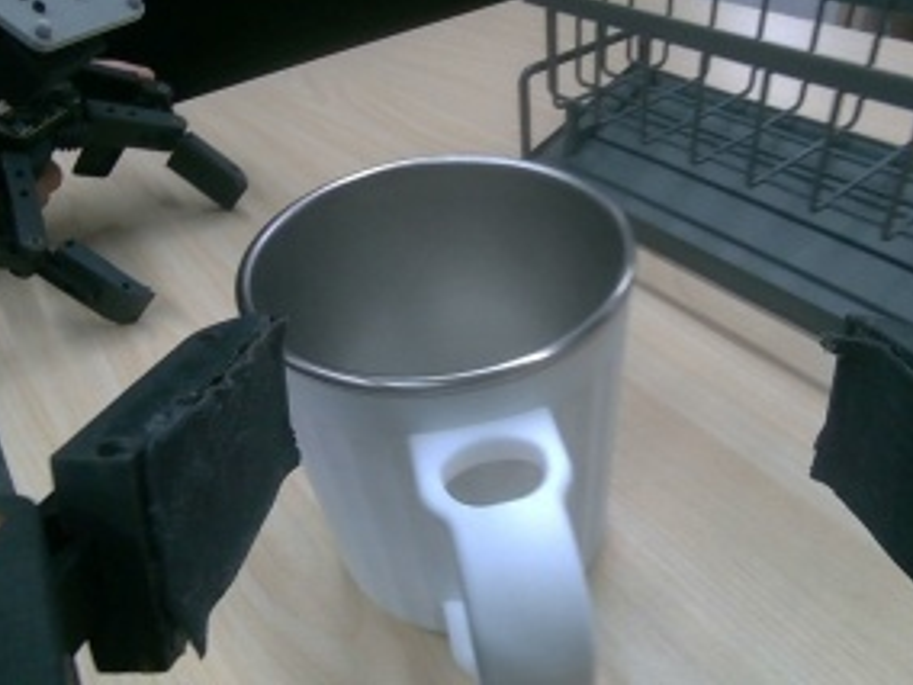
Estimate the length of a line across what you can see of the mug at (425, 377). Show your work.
Physical size ~ 12.1 cm
Opposite edges: (401, 616), (448, 159)
Size in pixels = sqrt((448 - 401)**2 + (616 - 159)**2) = 459 px
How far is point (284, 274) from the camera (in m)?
0.17
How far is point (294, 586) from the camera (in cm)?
20.4
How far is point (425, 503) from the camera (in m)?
0.12
